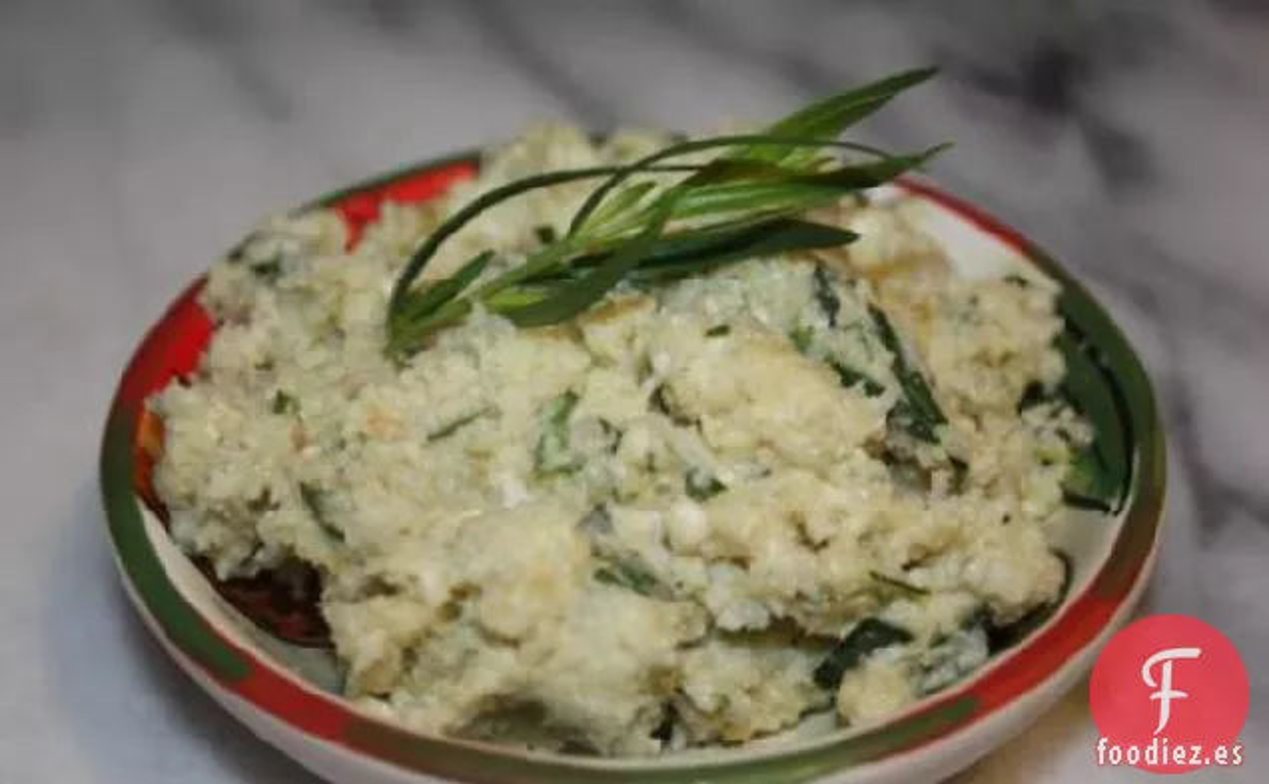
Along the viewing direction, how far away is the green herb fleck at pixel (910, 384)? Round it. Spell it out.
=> Fourteen inches
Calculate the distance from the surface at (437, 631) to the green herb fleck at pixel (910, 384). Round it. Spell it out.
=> Three inches
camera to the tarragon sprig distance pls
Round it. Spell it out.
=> Fourteen inches
